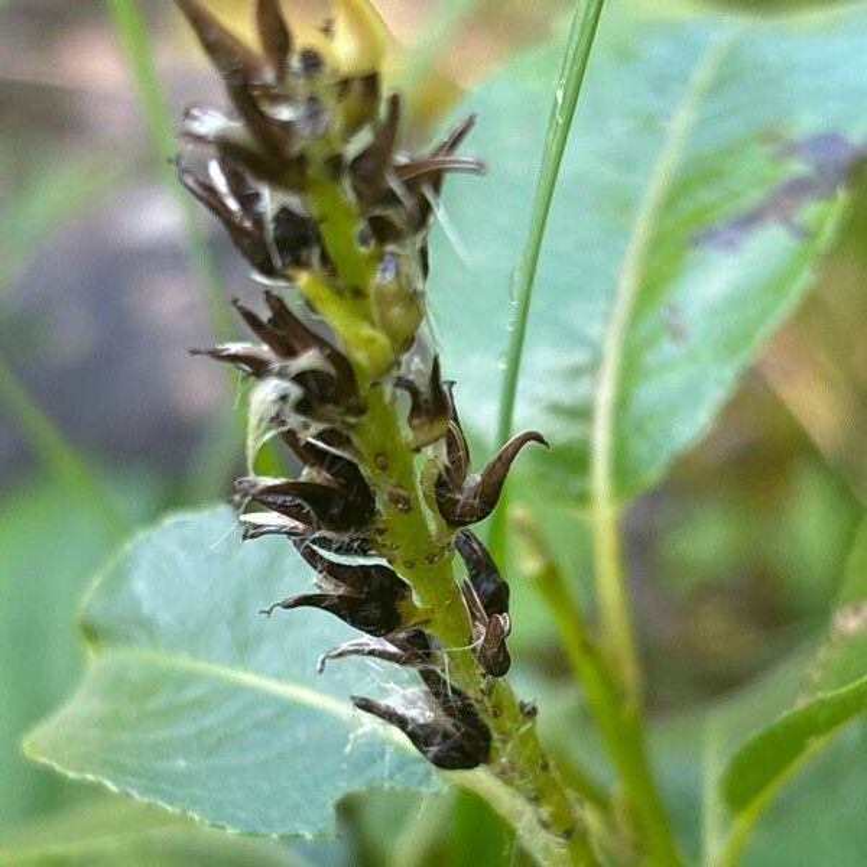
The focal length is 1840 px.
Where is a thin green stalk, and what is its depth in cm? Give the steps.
Location: (603, 702)
Edges: (525, 520), (675, 864)
Size in pixels = sqrt((675 - 525)^2 + (864 - 520)^2) = 375 px
True size ≈ 2.2 cm
Depth = focal length * true size / size in pixels = 1840 * 2.2 / 375 = 10.8 cm
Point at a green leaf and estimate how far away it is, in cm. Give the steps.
Location: (220, 689)
Edges: (90, 597), (419, 785)
Size in pixels = sqrt((419 - 90)^2 + (785 - 597)^2) = 379 px
True size ≈ 2.2 cm
Depth = focal length * true size / size in pixels = 1840 * 2.2 / 379 = 10.7 cm
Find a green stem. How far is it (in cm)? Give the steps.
Location: (432, 572)
Edges: (311, 191), (554, 861)
Size in pixels = sqrt((554 - 311)^2 + (861 - 191)^2) = 713 px
True size ≈ 3.0 cm
Depth = focal length * true size / size in pixels = 1840 * 3.0 / 713 = 7.7 cm
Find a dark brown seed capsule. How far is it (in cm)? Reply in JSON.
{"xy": [347, 610], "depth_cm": 7.9}
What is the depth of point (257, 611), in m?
0.108
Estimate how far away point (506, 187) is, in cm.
14.1
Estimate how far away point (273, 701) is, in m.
0.106
